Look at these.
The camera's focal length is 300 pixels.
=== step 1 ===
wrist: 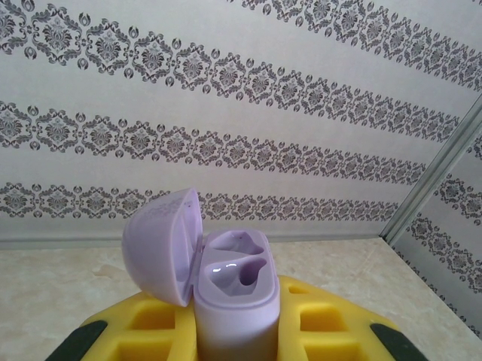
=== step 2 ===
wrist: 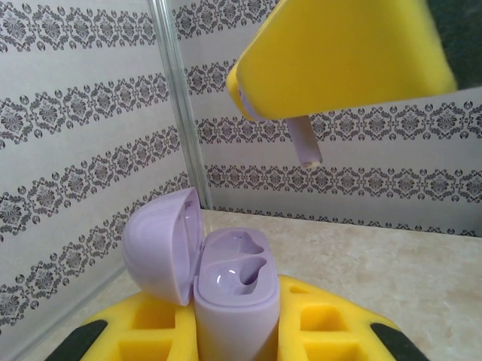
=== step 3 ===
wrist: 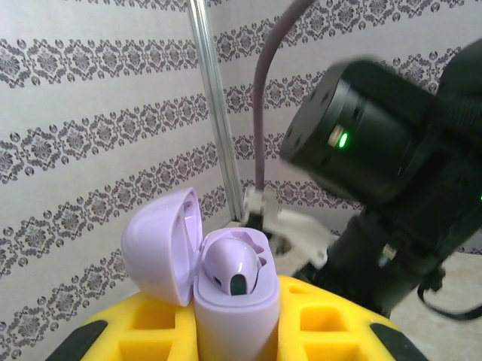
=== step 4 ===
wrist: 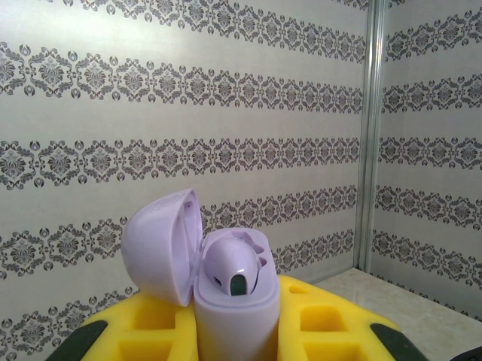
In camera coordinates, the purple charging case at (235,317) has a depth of 60 millimetres.
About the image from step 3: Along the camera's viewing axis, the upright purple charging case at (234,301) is 61 millimetres out.
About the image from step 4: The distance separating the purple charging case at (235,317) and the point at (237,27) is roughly 633 millimetres.
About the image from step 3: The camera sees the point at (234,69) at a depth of 765 millimetres.
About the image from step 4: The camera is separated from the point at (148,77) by 513 millimetres.
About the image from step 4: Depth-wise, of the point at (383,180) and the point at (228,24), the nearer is the point at (228,24).
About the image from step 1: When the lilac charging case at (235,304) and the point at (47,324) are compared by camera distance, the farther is the point at (47,324).
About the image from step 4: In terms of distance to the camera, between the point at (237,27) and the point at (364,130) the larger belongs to the point at (364,130).
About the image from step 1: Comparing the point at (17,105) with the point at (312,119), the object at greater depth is the point at (312,119).
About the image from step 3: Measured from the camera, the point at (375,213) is 184 millimetres away.
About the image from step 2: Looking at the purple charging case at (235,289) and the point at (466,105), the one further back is the point at (466,105).
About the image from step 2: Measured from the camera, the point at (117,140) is 639 millimetres away.
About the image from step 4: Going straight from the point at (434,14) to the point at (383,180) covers 412 millimetres.
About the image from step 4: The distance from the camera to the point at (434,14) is 681 millimetres.
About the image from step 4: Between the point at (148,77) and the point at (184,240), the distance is 500 millimetres.
